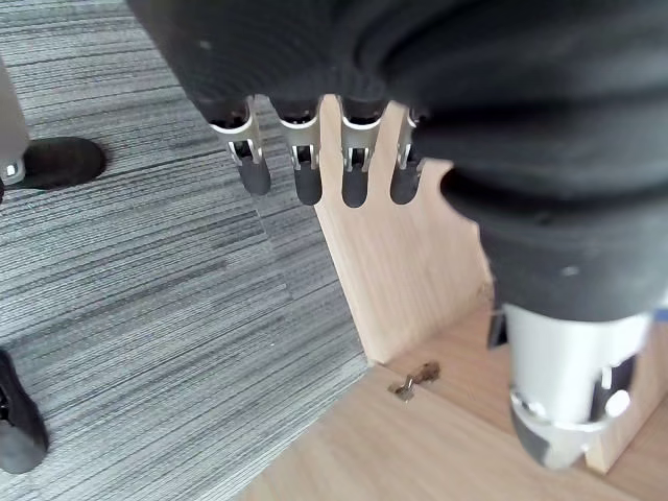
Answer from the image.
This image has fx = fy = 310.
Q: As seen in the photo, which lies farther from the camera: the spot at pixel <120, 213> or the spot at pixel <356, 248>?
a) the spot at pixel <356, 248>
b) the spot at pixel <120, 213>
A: a
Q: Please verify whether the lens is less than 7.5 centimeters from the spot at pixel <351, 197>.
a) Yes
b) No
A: b
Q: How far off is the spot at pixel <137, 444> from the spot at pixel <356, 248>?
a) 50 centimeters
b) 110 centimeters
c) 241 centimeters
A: a
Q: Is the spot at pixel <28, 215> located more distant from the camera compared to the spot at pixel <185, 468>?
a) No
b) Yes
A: a
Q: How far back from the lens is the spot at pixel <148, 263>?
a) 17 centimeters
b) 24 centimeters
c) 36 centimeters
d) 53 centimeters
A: d
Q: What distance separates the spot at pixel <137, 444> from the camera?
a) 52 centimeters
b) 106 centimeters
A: a
